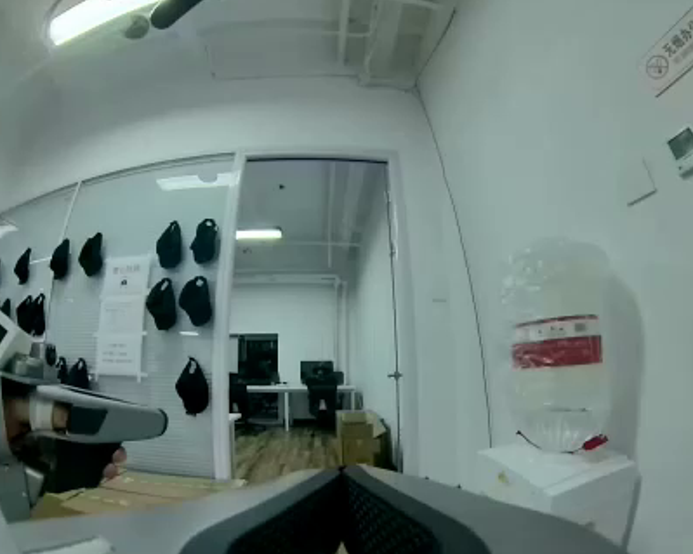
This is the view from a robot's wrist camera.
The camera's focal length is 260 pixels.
<question>In this photo, does pixel 308,311 lie less than 10 m from the point the shot was taken from? (Y/N)</question>
<answer>Y</answer>
<question>Can you tell how far the dispenser seen at 568,483 is from the camera, in meters?</question>
<answer>roughly 0.29 m</answer>
<question>depth from camera for pixel 238,492
Report lengths in meters.</question>
<answer>roughly 0.06 m</answer>
<question>Where along the depth axis is pixel 464,245, counting from the camera, in meters?</question>
<answer>roughly 1.23 m</answer>
<question>How far is pixel 435,270 from me, looking through this camera, in meters?</question>
<answer>roughly 1.39 m</answer>
<question>What's the camera's distance to pixel 207,303, in meters?</question>
<answer>roughly 1.17 m</answer>
<question>How far is pixel 207,303 located from the dispenser seen at 568,483, in meters?</question>
<answer>roughly 1.41 m</answer>
<question>quick q: pixel 287,174 under 8 m from the cam? (Y/N)</question>
<answer>Y</answer>
